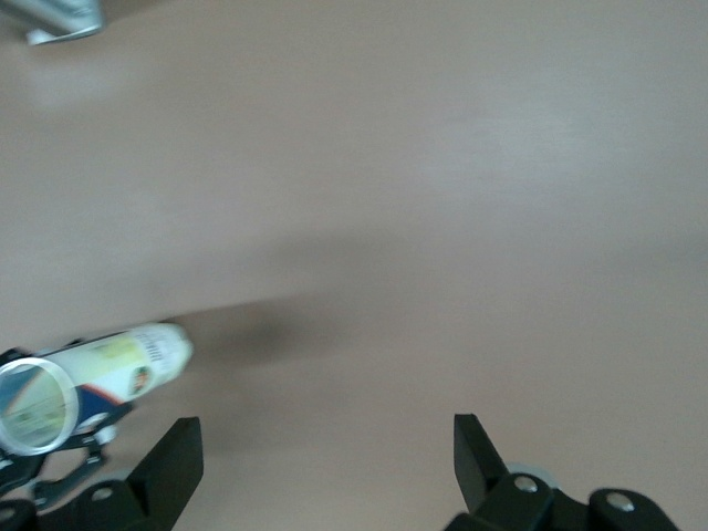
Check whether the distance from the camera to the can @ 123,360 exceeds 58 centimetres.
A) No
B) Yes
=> A
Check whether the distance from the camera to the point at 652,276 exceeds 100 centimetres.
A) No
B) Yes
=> A
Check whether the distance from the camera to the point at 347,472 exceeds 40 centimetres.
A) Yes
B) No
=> A
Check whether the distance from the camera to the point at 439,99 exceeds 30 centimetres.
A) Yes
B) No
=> A
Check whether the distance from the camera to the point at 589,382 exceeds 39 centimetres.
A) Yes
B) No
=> A
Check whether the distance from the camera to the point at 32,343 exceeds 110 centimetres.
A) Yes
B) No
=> B
